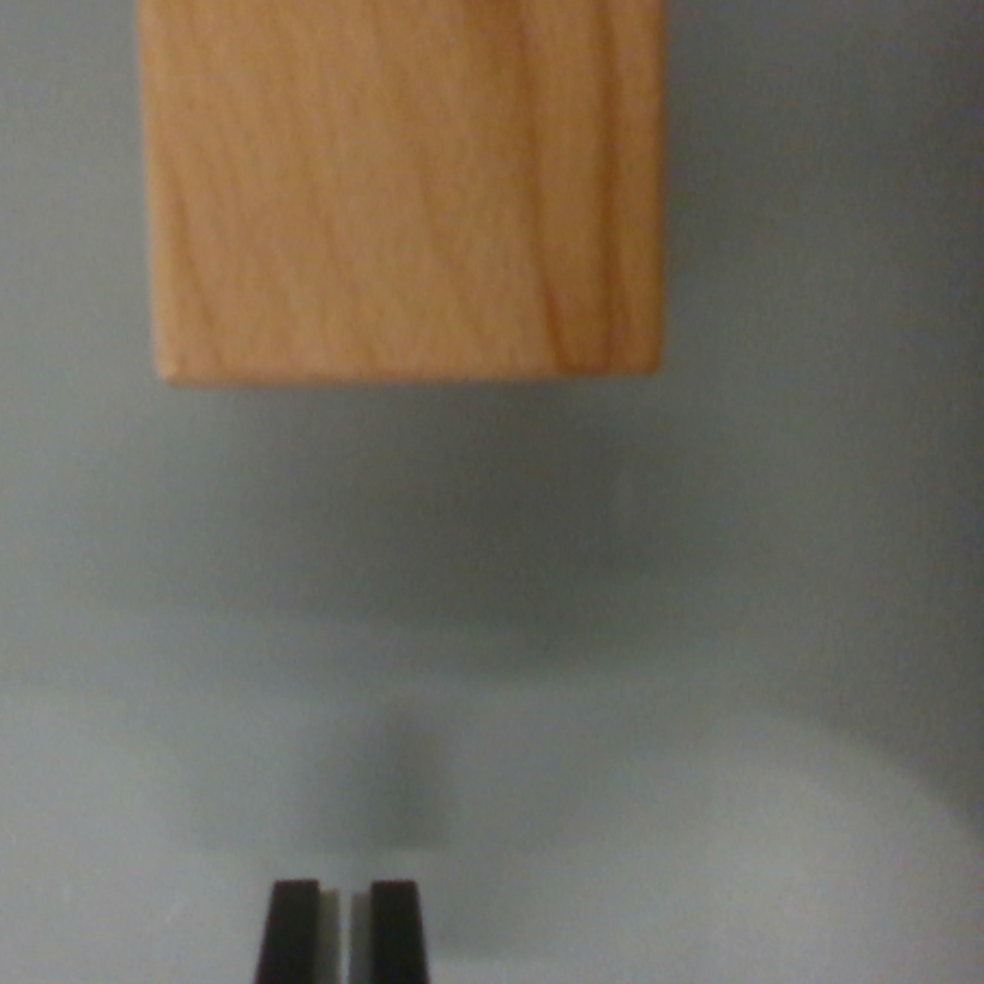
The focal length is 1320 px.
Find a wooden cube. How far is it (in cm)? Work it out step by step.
Location: (406, 157)
Endpoints: (146, 163), (662, 163)
Span in pixels = 662 - 146 = 516 px
True span ≈ 4.4 cm
Distance from the camera = focal length * true span / span in pixels = 1320 * 4.4 / 516 = 11.3 cm
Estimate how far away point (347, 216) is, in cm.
11.3
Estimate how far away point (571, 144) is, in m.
0.112
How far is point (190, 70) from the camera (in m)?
0.111
